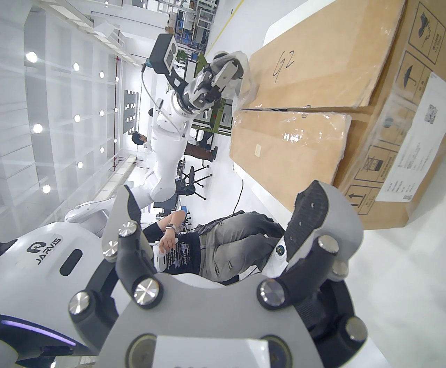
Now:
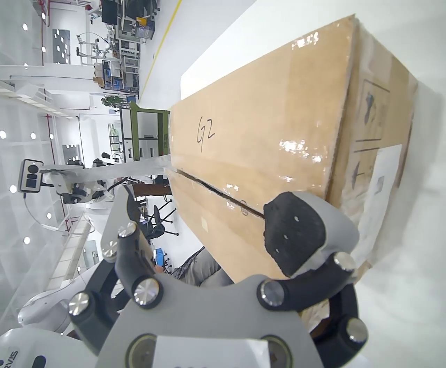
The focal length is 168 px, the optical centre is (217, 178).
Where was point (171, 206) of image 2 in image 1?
[206, 172]
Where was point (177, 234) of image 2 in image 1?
[205, 199]
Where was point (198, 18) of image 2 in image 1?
out of view
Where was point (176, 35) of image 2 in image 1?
out of view
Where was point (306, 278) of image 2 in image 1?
on the gripper
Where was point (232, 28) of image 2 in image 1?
out of view
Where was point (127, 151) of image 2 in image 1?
hidden
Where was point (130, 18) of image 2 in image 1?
out of view
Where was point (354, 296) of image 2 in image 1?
on the gripper
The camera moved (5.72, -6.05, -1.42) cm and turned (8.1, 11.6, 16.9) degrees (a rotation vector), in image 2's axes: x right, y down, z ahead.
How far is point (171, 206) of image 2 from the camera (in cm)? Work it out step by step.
Same point in image 1: (206, 172)
Lens distortion: small
Without the rotation = (206, 172) rotated by (-8.1, -11.6, -16.9) degrees = (173, 205)
Shift in x = 173 - 171 = 2 px, too small to triangulate
Depth ≈ 373.4 cm
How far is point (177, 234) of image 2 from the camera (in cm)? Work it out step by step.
Same point in image 1: (205, 199)
Lens distortion: small
Without the rotation = (205, 199) rotated by (-8.1, -11.6, -16.9) degrees = (180, 233)
Shift in x = 180 - 177 = 3 px, too small to triangulate
Depth ≈ 343.4 cm
